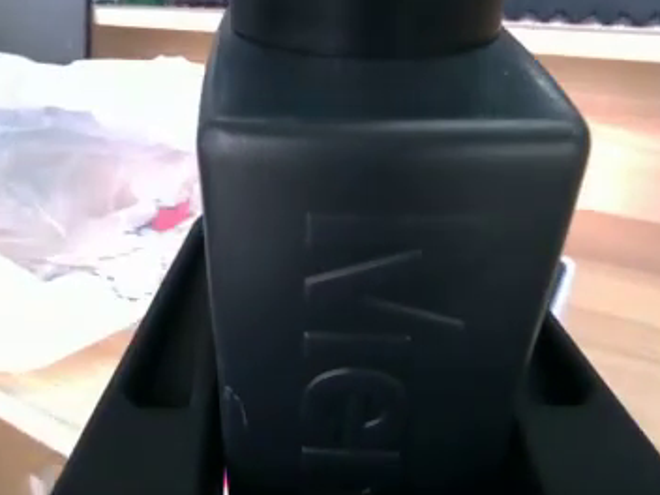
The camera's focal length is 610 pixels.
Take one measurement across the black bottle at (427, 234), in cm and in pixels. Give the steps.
True size: about 3.5 cm
Endpoints: (207, 234), (565, 234)
Size in the image = 565 - 207 = 358 px
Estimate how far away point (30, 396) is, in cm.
32.2
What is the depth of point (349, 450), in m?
0.07
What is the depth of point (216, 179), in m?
0.06
